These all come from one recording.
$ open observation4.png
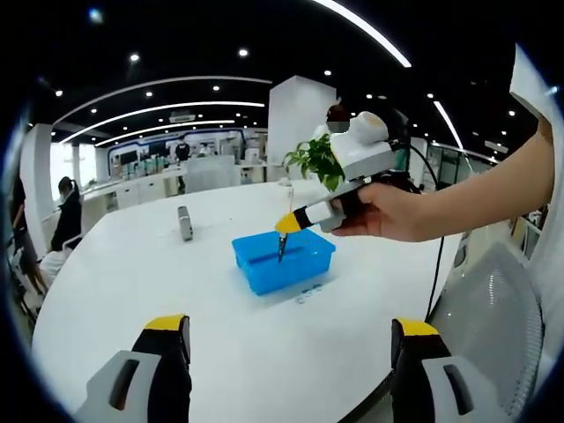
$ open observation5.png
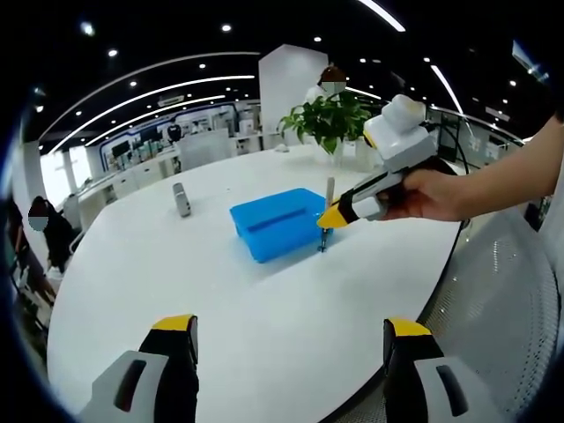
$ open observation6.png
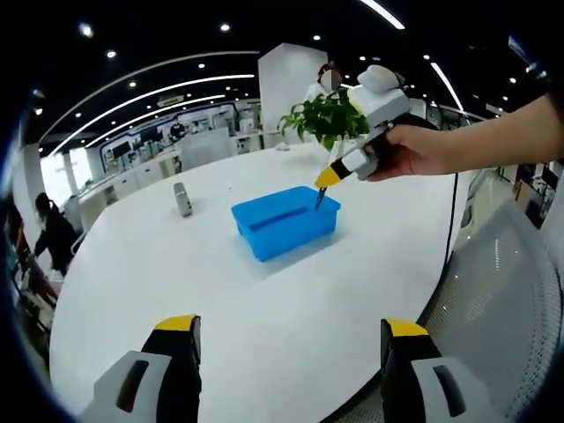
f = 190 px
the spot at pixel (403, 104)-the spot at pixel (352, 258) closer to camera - The spot at pixel (403, 104)
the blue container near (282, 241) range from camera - 11.3 inches
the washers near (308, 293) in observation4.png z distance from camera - 11.9 inches
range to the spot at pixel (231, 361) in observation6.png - 6.2 inches
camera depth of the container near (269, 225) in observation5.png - 14.6 inches
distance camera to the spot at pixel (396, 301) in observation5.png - 8.2 inches
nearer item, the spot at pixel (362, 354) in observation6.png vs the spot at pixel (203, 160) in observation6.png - The spot at pixel (362, 354) in observation6.png
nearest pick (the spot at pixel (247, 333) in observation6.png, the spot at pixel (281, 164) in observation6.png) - The spot at pixel (247, 333) in observation6.png
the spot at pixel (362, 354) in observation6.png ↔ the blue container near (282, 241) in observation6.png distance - 7.8 inches
